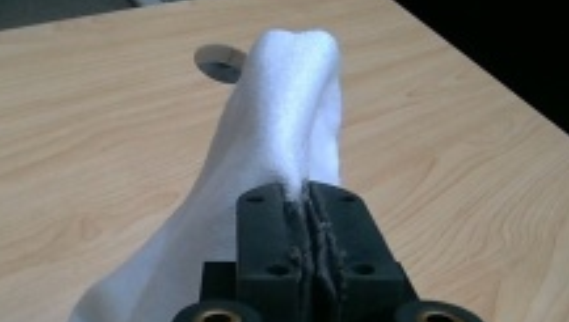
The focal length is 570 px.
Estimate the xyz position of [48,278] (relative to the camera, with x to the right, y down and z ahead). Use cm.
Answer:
(-11.7, 5.8, 27.0)

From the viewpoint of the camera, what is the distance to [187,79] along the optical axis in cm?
41.6

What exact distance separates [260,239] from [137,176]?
0.259 meters

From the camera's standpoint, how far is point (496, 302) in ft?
1.170

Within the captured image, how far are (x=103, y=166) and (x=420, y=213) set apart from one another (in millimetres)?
211

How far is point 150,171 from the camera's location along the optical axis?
34.1cm

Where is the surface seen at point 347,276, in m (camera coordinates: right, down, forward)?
(0.009, 0.016, 0.078)

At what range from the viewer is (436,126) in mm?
473

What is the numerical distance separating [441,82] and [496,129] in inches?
2.53

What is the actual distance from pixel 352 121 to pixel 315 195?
33.7 cm

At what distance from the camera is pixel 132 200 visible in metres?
0.321

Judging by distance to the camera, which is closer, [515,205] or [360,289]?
[360,289]

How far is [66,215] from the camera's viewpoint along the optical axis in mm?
299

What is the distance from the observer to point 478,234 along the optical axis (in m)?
0.396

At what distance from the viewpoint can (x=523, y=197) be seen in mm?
443

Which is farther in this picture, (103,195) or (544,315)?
(544,315)

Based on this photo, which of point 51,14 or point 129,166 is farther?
point 51,14

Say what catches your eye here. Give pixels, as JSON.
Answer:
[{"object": "cloth", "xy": [279, 113]}]
